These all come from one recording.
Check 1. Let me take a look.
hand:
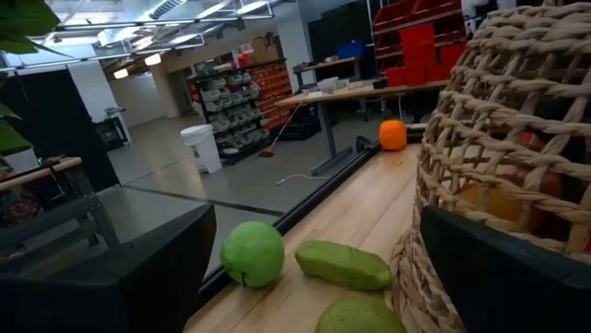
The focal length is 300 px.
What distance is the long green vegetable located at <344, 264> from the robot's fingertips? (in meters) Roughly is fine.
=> 0.24 metres
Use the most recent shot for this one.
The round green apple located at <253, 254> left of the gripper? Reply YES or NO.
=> YES
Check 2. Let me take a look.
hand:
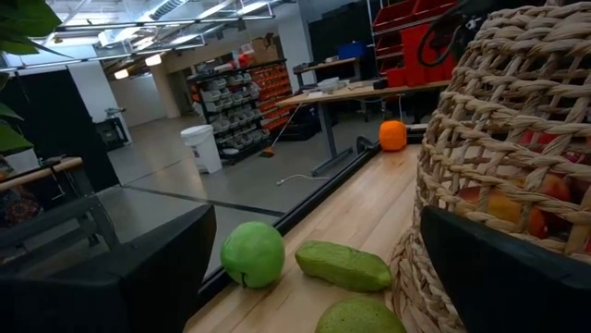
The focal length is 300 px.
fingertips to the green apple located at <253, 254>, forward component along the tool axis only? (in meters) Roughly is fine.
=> 0.20 metres
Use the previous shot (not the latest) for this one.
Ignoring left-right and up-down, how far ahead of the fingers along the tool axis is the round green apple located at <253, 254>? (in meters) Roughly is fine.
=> 0.20 metres
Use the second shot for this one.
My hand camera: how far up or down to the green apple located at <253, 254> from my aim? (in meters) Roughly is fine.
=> Down: 0.16 metres
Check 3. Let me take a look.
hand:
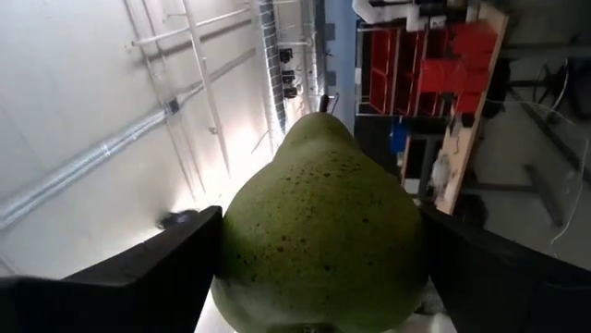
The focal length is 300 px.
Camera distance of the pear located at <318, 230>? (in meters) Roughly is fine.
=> 0.08 metres
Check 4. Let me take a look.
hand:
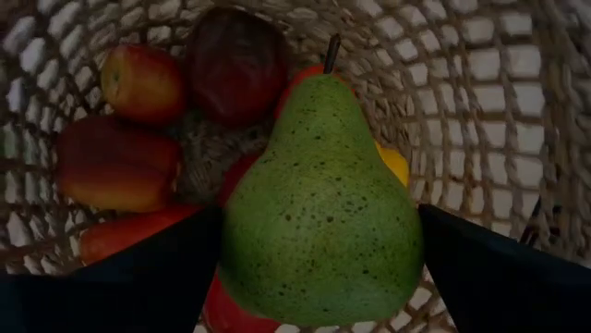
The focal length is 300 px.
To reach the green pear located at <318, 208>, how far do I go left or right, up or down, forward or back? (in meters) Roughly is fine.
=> Left: 0.00 metres, up: 0.02 metres, back: 0.02 metres
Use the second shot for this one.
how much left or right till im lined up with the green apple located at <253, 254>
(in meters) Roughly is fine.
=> Left: 0.06 metres
